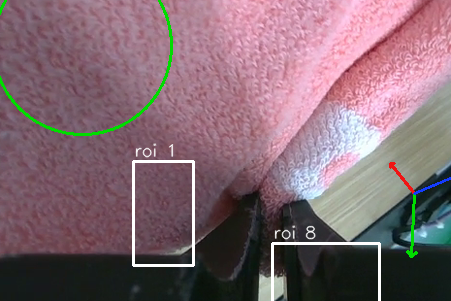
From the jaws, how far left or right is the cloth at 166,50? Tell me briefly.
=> About 0.022 metres to the left.
